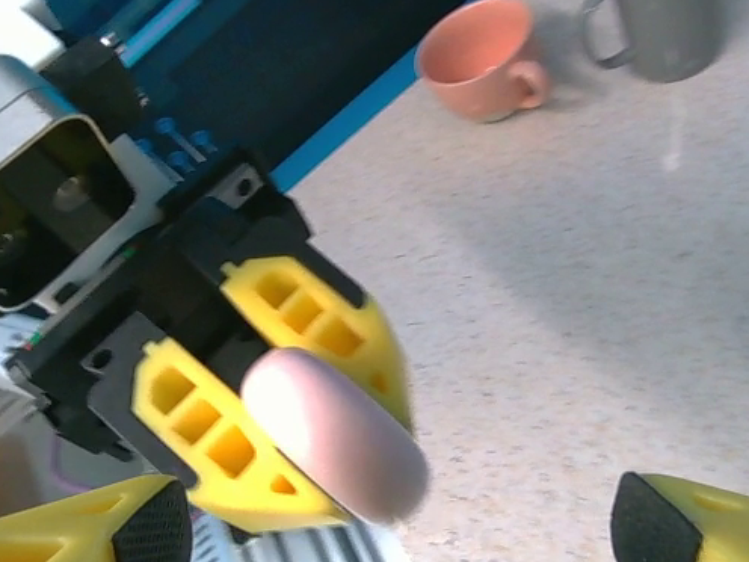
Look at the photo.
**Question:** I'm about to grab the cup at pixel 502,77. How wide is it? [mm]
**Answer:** It measures about 112 millimeters.

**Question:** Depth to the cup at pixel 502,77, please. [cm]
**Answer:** The depth is 53.0 centimeters.

